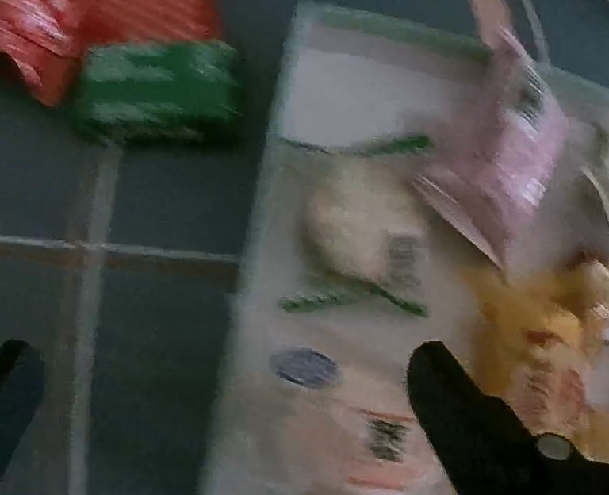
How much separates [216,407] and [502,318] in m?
0.119

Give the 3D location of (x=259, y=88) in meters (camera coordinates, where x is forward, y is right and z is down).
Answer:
(0.224, -0.020, -0.076)

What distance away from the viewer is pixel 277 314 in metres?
0.190

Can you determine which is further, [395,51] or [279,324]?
[395,51]

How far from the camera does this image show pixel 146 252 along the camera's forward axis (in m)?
0.197

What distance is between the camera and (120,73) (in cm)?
19.0

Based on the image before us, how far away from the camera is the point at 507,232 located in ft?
0.630

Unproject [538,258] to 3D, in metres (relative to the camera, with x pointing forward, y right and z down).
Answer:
(0.219, 0.115, 0.007)

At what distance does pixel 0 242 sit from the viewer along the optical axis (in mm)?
188

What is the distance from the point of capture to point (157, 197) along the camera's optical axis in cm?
20.4

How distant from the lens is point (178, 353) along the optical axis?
18.8 centimetres

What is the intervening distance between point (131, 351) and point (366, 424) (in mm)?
99

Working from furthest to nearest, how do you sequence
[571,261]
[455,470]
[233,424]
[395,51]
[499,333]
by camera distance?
[395,51] > [571,261] > [499,333] > [233,424] > [455,470]

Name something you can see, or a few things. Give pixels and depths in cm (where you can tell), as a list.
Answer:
- clear steamed-cake pack (350, 430)
- green pack (160, 93): 19.1 cm

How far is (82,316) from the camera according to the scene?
0.610 feet

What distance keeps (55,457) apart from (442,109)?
24.0 cm

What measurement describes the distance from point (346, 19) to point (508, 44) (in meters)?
0.080

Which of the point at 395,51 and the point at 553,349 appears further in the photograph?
the point at 395,51
